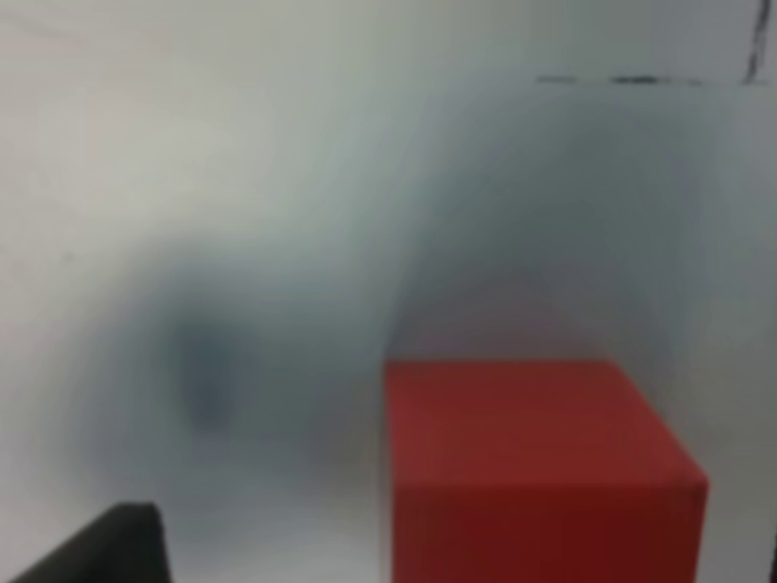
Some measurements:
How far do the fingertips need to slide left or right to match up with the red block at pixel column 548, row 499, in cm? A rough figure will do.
right: 1 centimeter
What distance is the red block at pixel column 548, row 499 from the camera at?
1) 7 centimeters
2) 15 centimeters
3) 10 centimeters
3) 10 centimeters
